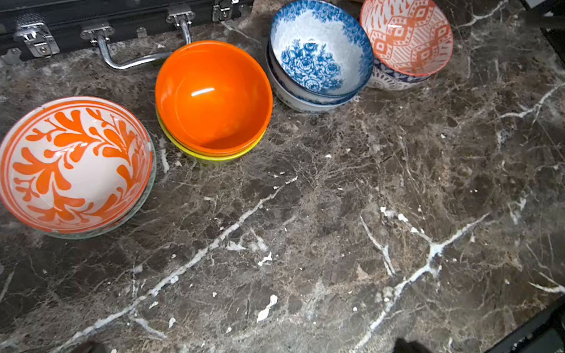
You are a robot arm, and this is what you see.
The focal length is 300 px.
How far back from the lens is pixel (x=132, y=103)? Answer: 12.6 in
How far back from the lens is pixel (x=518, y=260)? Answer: 15.9 in
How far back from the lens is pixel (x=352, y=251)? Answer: 13.4 in
